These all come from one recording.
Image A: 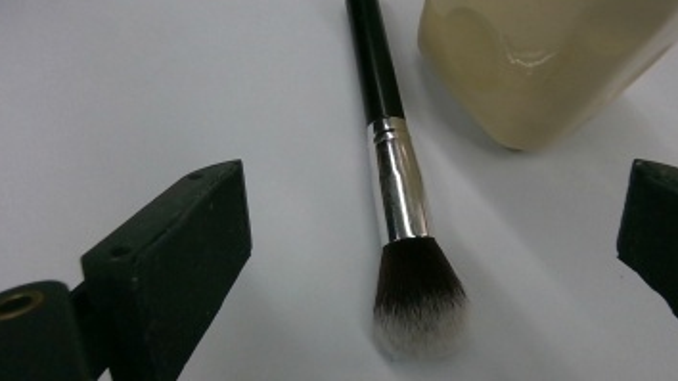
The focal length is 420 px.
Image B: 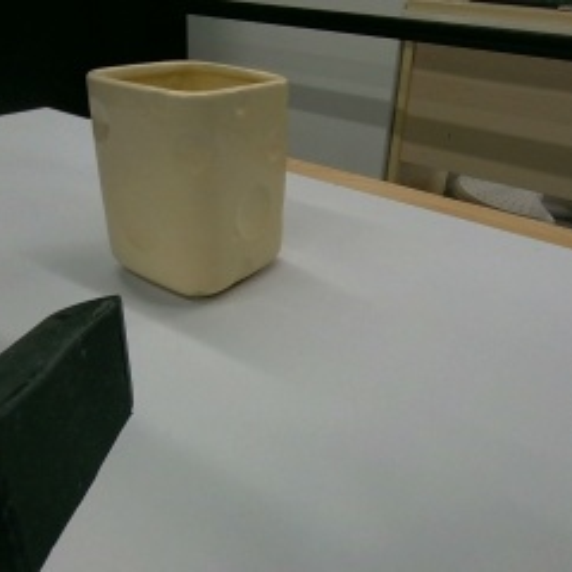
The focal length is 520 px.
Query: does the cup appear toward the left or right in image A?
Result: right
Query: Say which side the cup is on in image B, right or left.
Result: left
